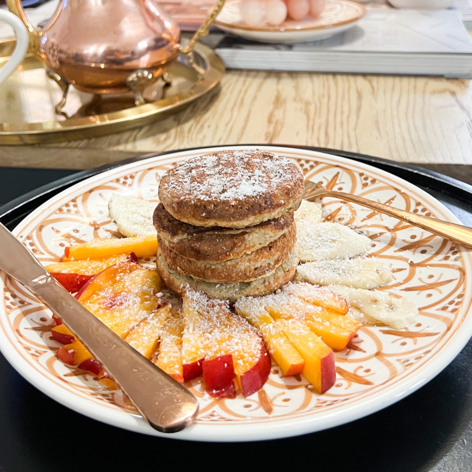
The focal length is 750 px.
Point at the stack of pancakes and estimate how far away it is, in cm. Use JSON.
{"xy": [229, 223], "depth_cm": 41.2}
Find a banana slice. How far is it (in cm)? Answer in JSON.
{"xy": [346, 272], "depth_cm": 45.6}
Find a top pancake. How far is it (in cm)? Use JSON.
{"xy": [232, 188], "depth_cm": 41.8}
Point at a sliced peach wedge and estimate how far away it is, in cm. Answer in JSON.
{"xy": [222, 346], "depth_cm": 39.3}
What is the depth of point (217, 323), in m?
0.411
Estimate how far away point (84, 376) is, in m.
0.382
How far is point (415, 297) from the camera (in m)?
0.431
